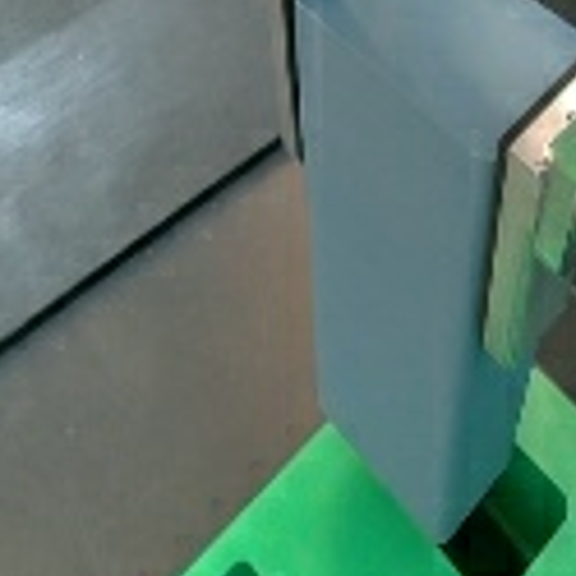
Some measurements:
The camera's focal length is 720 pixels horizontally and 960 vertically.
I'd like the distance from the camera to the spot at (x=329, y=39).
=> That's 12.8 centimeters.
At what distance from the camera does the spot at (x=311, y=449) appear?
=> Maybe 22.6 centimeters.
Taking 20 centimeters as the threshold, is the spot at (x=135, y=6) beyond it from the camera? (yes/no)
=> Yes
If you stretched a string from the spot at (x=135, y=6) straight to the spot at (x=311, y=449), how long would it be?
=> The distance is about 20.6 centimeters.
